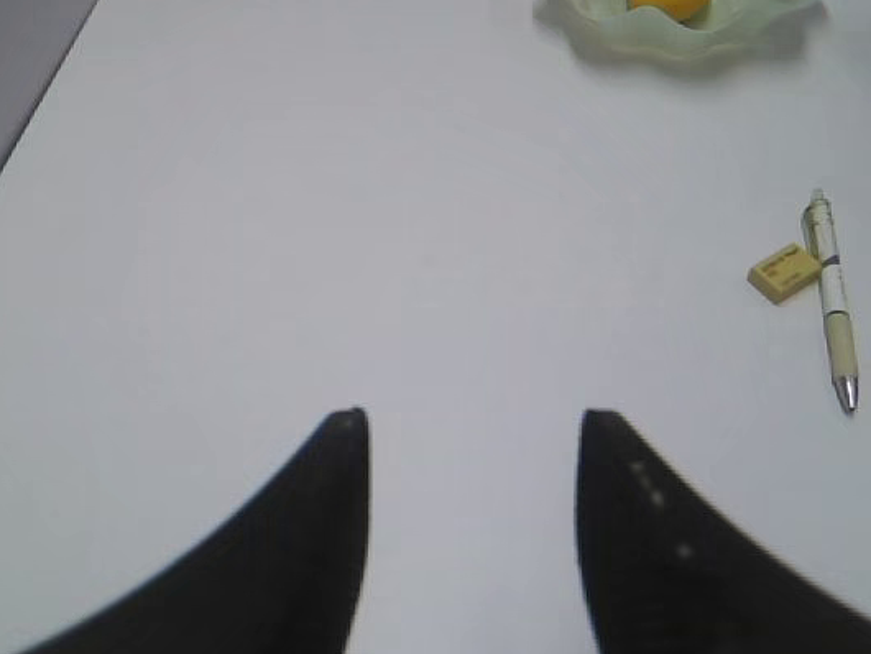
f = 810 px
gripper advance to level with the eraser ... 0.298 meters.
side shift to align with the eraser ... 0.174 meters to the right.
